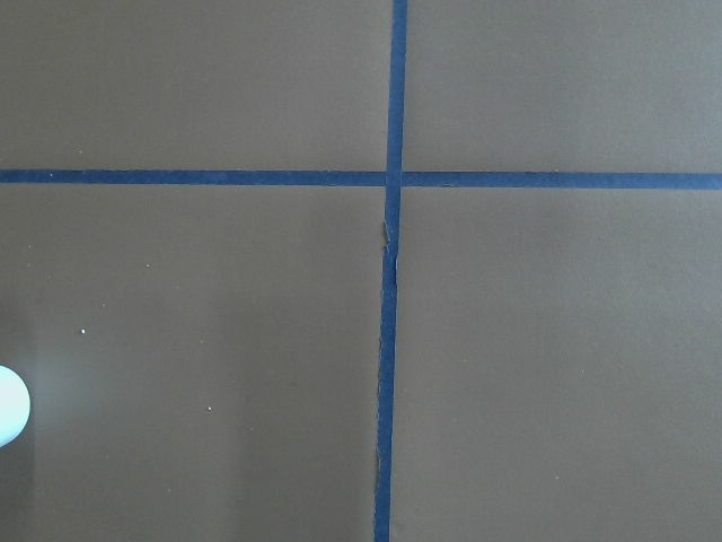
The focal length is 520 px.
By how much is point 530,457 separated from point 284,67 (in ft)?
1.006

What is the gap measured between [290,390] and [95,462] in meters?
0.149

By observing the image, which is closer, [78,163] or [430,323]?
[430,323]

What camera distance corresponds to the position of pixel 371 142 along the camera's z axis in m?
0.351

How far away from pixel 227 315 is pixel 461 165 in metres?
0.188

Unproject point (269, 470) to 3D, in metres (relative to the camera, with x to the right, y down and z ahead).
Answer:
(-0.063, 0.135, 0.351)

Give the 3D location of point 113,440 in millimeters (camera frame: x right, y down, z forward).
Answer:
(-174, 120, 363)

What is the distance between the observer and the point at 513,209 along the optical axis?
340 millimetres

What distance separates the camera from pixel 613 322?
1.085 ft

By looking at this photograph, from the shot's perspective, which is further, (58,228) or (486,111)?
(58,228)

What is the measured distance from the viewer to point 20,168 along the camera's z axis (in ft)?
1.242

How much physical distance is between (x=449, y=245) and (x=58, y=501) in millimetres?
327

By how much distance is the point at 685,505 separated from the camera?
322mm

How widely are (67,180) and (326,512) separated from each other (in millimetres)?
295

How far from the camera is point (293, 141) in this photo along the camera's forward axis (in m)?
0.357

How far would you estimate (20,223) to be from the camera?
1.237 feet

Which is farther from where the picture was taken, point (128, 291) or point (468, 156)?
point (128, 291)

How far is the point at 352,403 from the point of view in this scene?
1.137 ft

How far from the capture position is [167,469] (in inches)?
14.11

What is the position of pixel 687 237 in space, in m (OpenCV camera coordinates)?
(0.205, -0.020, 0.328)

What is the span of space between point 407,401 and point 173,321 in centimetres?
17.0
